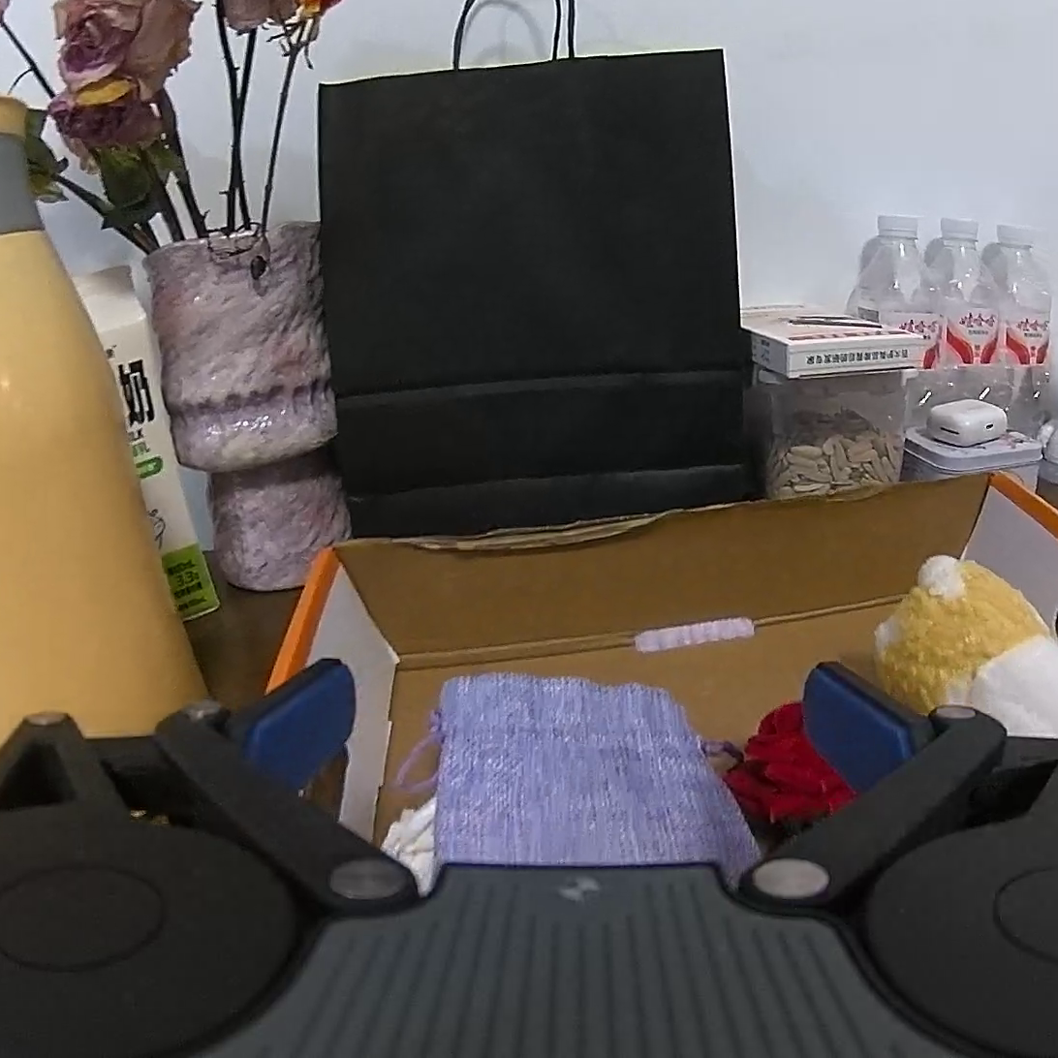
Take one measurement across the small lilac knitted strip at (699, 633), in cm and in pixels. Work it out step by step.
Actual size ≈ 5.9 cm
Edges: (634, 644), (755, 625)
Size in the image = √((755 - 634)² + (644 - 625)²) = 122 px
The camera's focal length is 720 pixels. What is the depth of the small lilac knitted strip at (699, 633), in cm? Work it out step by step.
Distance from the camera = focal length × actual size / size in the image = 720 × 5.9 / 122 = 34.8 cm
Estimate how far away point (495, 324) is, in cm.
41.8
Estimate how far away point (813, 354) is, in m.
0.387
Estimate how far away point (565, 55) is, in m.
0.455
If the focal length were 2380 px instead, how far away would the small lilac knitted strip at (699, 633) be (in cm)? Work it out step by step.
Distance from the camera = focal length × actual size / size in the image = 2380 × 5.9 / 122 = 115.1 cm
